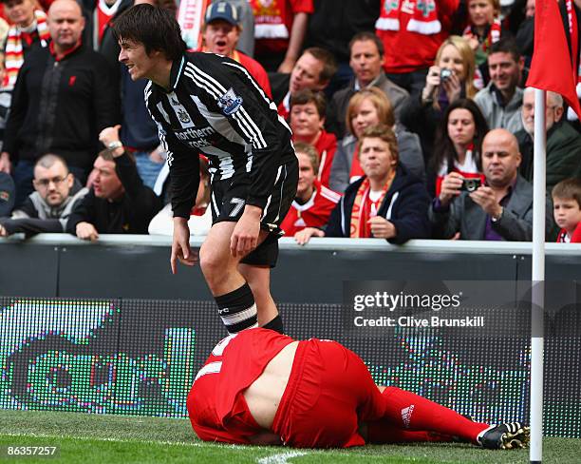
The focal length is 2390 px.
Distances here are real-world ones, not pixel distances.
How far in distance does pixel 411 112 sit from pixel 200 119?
271 inches

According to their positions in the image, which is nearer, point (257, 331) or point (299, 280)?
point (257, 331)

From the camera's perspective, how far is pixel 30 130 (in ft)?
67.6

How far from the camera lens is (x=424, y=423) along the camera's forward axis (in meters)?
11.2

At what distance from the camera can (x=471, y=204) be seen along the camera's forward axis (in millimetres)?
16359

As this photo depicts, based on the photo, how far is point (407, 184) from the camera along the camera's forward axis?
16.2 metres

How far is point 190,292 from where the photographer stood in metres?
15.9

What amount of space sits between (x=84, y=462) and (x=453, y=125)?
28.4 ft

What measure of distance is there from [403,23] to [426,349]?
7.25m

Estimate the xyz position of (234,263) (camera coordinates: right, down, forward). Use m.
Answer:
(-0.29, 0.16, 12.06)

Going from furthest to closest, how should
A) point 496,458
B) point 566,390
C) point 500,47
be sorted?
point 500,47 > point 566,390 > point 496,458

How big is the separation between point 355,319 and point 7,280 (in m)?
3.38

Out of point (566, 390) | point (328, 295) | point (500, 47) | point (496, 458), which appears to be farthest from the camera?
point (500, 47)

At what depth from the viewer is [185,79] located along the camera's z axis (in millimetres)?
11820

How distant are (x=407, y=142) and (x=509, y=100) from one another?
3.45ft

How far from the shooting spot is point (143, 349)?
1417cm

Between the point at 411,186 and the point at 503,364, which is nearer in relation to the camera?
the point at 503,364

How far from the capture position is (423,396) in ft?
43.7

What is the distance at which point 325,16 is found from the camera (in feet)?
70.4

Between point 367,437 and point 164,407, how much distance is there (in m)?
2.53

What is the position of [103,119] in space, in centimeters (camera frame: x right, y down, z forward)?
(-159, -96, 2031)

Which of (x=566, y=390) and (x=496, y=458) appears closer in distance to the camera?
(x=496, y=458)

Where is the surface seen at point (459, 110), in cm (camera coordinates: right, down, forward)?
(126, -90, 1770)
